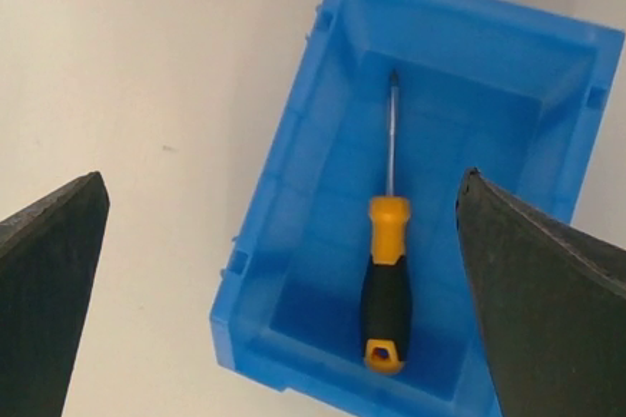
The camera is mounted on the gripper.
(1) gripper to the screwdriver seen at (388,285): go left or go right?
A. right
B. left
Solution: A
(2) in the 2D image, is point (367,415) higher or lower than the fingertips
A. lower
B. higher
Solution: A
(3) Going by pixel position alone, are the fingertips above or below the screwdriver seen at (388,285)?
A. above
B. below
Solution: A
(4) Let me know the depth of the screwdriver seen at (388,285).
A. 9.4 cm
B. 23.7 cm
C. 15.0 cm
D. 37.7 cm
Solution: D
